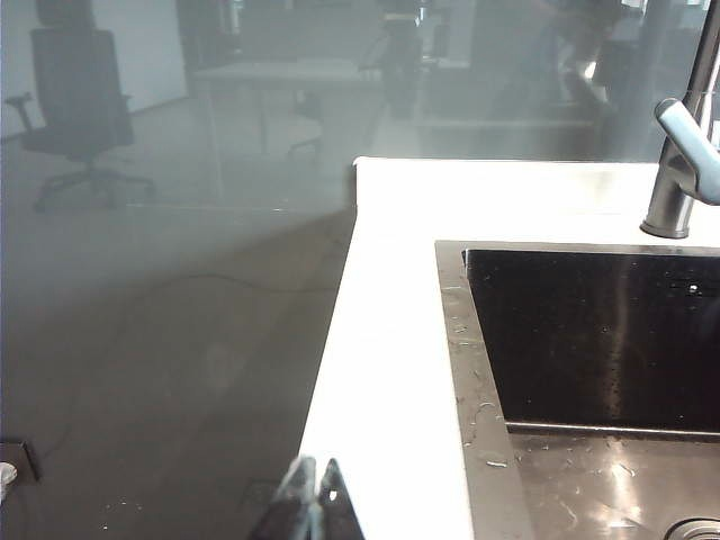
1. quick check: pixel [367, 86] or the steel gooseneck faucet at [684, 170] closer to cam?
the steel gooseneck faucet at [684, 170]
